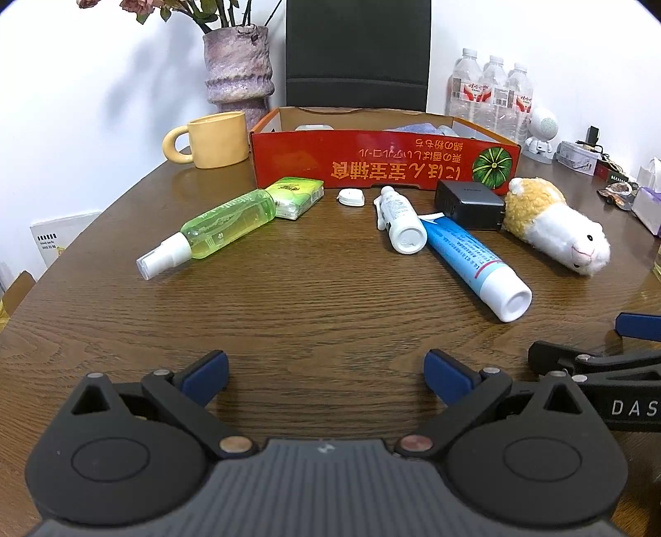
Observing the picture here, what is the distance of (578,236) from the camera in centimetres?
19.6

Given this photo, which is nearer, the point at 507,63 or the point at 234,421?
the point at 234,421

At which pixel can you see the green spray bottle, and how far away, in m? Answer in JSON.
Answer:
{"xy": [207, 231], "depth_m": 0.226}

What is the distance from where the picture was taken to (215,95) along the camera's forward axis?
17.98 inches

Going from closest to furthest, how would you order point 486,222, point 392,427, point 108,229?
point 392,427 < point 486,222 < point 108,229

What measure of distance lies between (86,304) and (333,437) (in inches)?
8.39

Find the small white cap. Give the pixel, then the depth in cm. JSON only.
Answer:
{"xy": [351, 197], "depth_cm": 30.5}

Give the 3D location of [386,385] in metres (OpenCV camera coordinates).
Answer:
(0.029, 0.053, 0.147)

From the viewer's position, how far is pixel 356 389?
146 millimetres

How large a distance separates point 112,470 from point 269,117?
0.452 metres

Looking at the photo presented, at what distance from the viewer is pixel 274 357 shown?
161 millimetres

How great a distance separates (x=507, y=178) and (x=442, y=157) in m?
0.100

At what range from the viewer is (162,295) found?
0.655 feet

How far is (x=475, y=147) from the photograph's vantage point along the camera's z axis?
1.010 ft

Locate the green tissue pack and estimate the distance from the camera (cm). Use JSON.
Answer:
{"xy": [296, 196], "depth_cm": 28.1}

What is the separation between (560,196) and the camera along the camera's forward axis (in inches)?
8.83

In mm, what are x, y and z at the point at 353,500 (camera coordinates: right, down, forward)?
(4, 39, 44)

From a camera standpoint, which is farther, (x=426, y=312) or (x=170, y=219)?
(x=170, y=219)

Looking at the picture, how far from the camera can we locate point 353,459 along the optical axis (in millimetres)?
55

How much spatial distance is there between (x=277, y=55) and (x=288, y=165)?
37.7 cm
